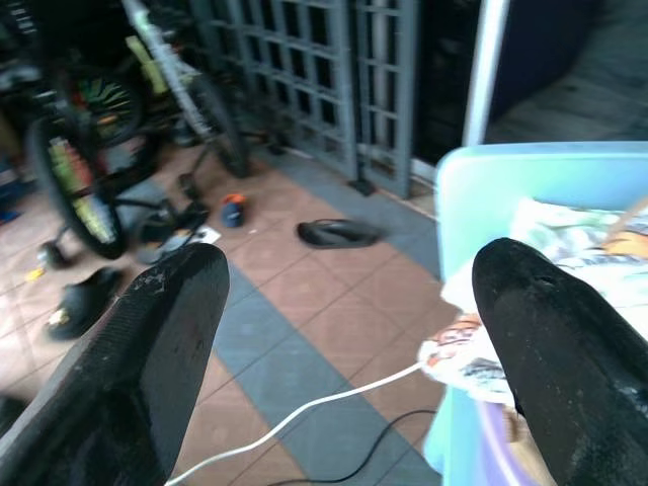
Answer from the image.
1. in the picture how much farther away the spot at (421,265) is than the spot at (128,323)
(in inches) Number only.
40.9
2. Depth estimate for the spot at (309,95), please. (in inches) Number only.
51.4
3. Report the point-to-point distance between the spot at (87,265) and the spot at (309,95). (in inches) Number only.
33.5
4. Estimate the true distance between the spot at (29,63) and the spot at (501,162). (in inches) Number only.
49.4
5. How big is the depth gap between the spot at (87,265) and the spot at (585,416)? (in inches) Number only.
45.7
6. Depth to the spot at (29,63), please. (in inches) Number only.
42.9
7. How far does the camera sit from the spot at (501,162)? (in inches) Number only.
15.1
